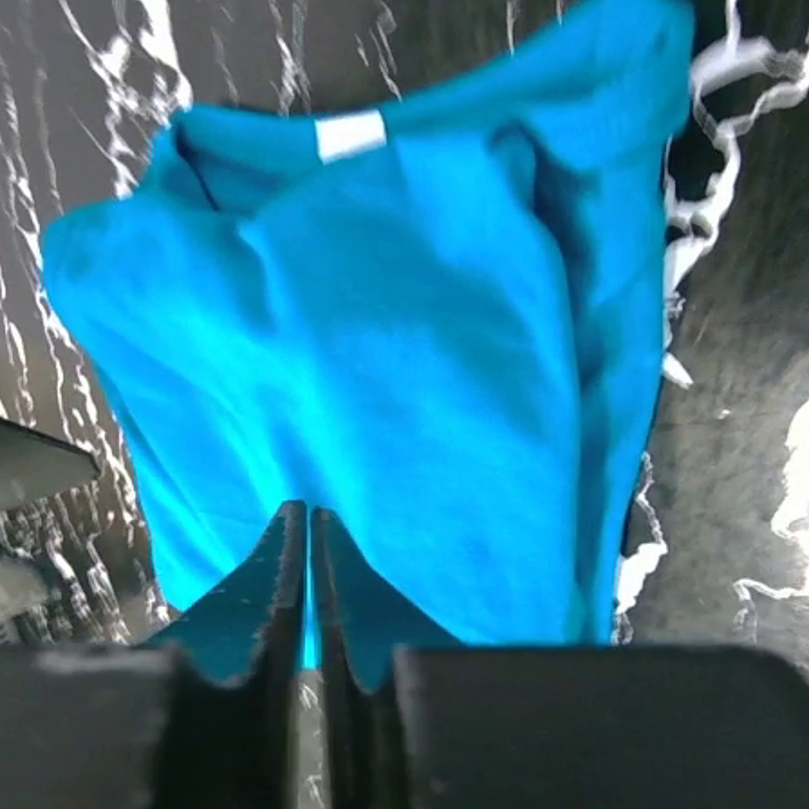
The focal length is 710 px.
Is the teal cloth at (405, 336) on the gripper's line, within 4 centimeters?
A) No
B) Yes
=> B
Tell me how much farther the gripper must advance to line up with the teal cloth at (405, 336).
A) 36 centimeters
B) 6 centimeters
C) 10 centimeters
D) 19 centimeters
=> B
